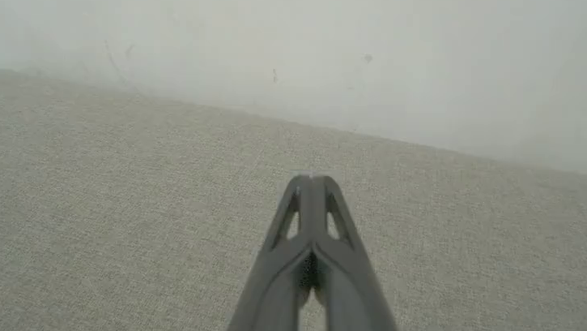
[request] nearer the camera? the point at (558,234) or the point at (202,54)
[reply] The point at (558,234)
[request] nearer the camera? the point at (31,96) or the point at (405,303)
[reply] The point at (405,303)
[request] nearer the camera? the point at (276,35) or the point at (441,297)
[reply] The point at (441,297)
